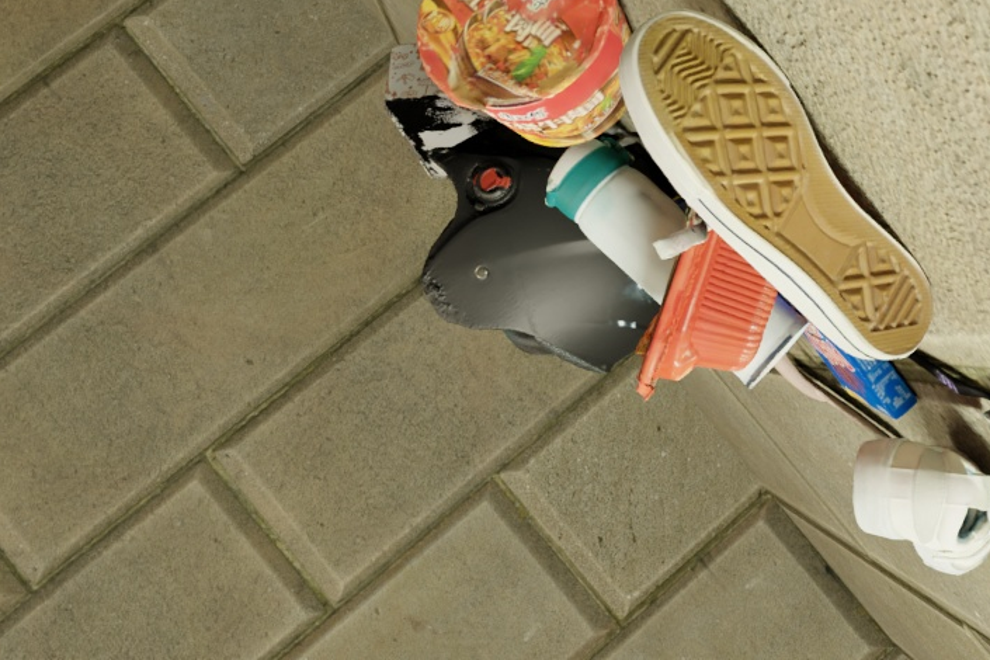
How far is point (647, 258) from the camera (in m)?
0.94
